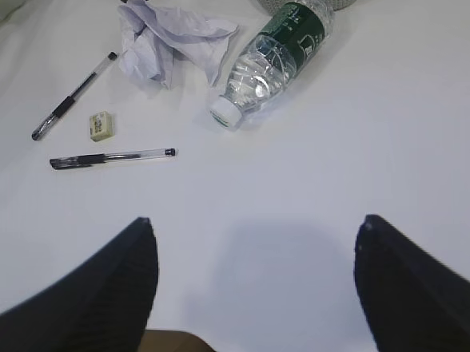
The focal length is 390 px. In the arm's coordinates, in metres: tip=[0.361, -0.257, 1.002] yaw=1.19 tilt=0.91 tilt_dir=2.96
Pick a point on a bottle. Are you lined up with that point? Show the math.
Bottle: at (271, 61)
Spot straight below the gripper: (315, 298)
Gap right in the image ≈ -0.025 m
Gap up in the image ≈ 0.224 m
Image right, in the arm's axes = (cos(yaw), sin(yaw)) = (cos(1.19), sin(1.19)) = (0.372, 0.928)
Image up, in the arm's axes = (-sin(yaw), cos(yaw)) = (-0.928, 0.372)
Move = gap right × image right + gap up × image up = -0.025 × (0.372, 0.928) + 0.224 × (-0.928, 0.372) = (-0.217, 0.060) m
Target = tip + move = (0.361, -0.257) + (-0.217, 0.060) = (0.144, -0.197) m
Length of the move = √((-0.217)² + 0.060²) = 0.225 m
Lined up (within 0.02 m)? 0.225 ≥ 0.02, so no
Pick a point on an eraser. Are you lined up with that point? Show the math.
Eraser: at (99, 125)
Spot straight below the gripper: (315, 298)
Gap right in the image ≈ -0.237 m
Gap up in the image ≈ 0.197 m
Image right, in the arm's axes = (cos(yaw), sin(yaw)) = (cos(1.19), sin(1.19)) = (0.372, 0.928)
Image up, in the arm's axes = (-sin(yaw), cos(yaw)) = (-0.928, 0.372)
Move = gap right × image right + gap up × image up = -0.237 × (0.372, 0.928) + 0.197 × (-0.928, 0.372) = (-0.271, -0.147) m
Target = tip + move = (0.361, -0.257) + (-0.271, -0.147) = (0.090, -0.404) m
Length of the move = √((-0.271)² + (-0.147)²) = 0.308 m
Lined up (within 0.02 m)? 0.308 ≥ 0.02, so no
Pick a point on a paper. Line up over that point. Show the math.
Paper: at (172, 41)
Spot straight below the gripper: (315, 298)
Gap right in the image ≈ -0.145 m
Gap up in the image ≈ 0.287 m
Image right, in the arm's axes = (cos(yaw), sin(yaw)) = (cos(1.19), sin(1.19)) = (0.372, 0.928)
Image up, in the arm's axes = (-sin(yaw), cos(yaw)) = (-0.928, 0.372)
Move = gap right × image right + gap up × image up = -0.145 × (0.372, 0.928) + 0.287 × (-0.928, 0.372) = (-0.320, -0.028) m
Target = tip + move = (0.361, -0.257) + (-0.320, -0.028) = (0.041, -0.285) m
Length of the move = √((-0.320)² + (-0.028)²) = 0.321 m
Lined up before moving (within 0.02 m)? 0.321 ≥ 0.02, so no
